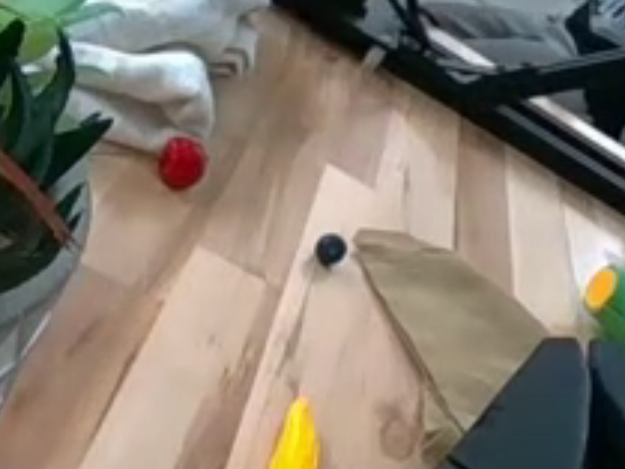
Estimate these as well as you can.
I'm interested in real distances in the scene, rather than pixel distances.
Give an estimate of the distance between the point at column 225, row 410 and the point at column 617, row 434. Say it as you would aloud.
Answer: Thirty-one centimetres
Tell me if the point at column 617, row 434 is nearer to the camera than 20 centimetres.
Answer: Yes
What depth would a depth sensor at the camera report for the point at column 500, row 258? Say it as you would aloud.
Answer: Sixty centimetres
